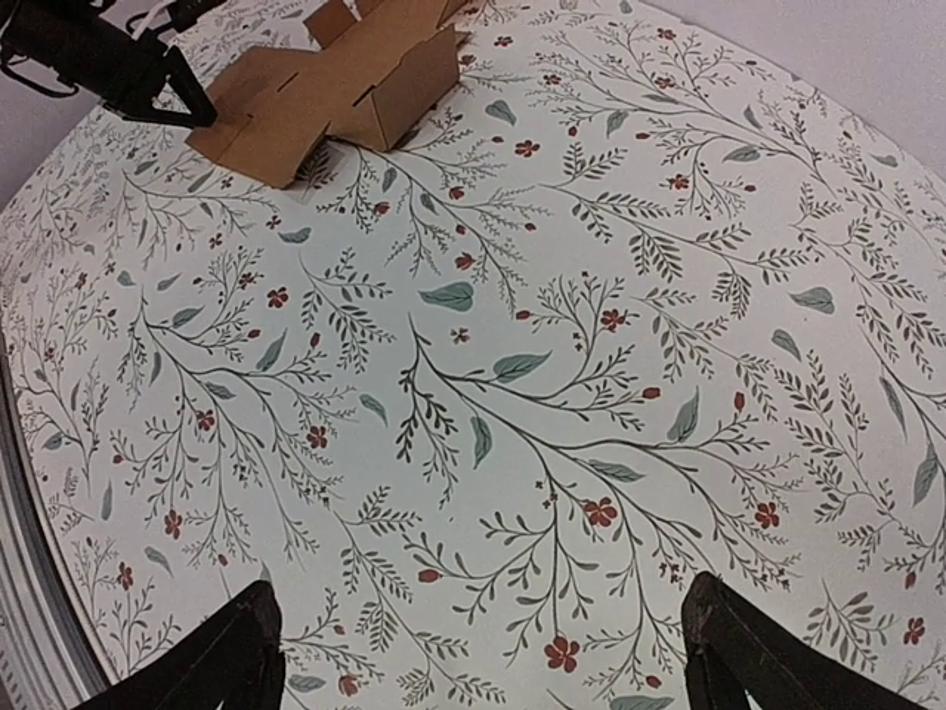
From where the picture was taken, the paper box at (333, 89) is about 397 millimetres away.
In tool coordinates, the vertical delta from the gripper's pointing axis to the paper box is 134 millimetres up.
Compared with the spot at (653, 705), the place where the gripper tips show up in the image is higher.
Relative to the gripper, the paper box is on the left.
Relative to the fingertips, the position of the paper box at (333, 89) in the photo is higher.
